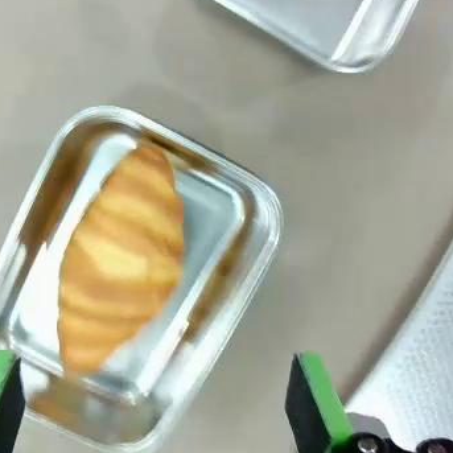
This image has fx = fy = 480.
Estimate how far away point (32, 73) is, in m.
0.28
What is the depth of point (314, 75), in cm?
27.8
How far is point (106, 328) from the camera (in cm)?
26.7
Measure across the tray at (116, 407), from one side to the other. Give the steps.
Actual size: about 13.0 cm
Edge pixels: (12, 227), (229, 336)
Apparent size = sqrt((229 - 12)^2 + (336 - 227)^2) = 243 px
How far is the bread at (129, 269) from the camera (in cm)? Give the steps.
Actual size: about 6.4 cm
Edge pixels: (72, 235), (169, 294)
Apparent size = sqrt((169 - 72)^2 + (294 - 235)^2) = 114 px
Depth = focal length * actual size / apparent size = 480 * 6.4 / 114 = 26.9 cm
